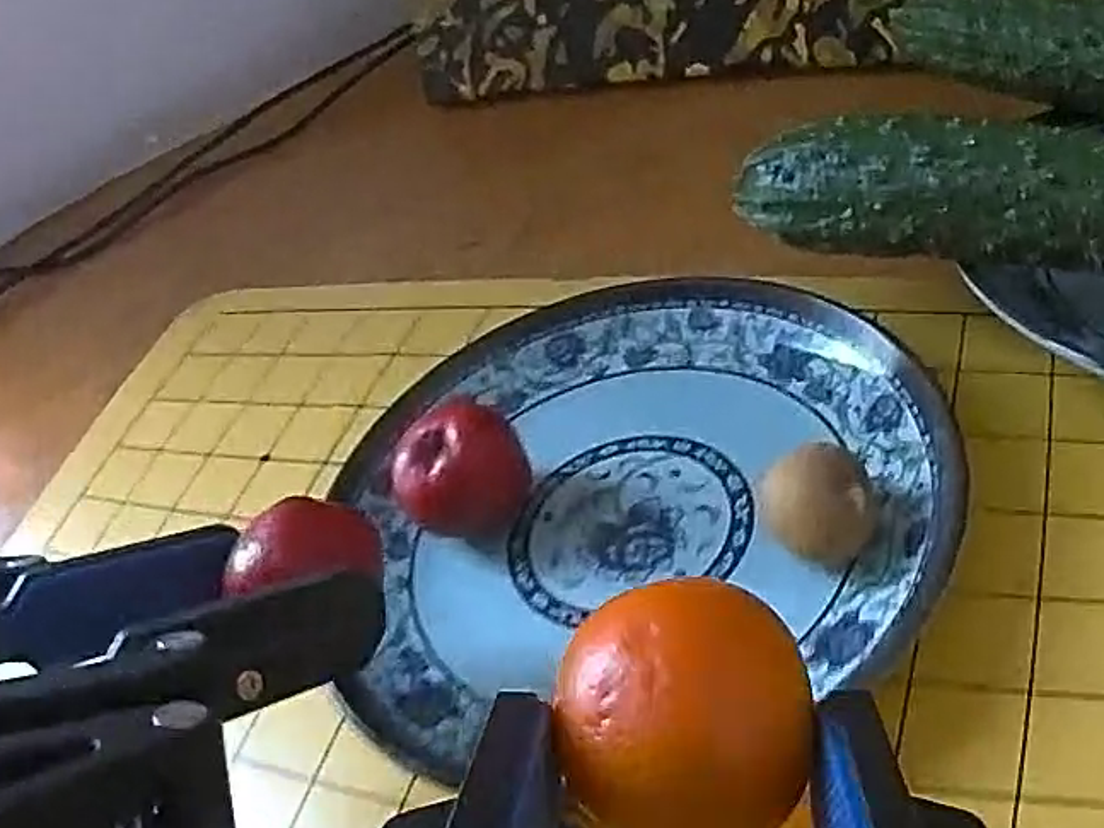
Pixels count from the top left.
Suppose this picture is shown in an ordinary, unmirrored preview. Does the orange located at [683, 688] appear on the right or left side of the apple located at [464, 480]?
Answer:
right
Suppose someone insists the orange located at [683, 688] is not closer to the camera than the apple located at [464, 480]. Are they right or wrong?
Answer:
wrong
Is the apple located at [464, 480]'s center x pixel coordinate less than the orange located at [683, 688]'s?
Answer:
yes
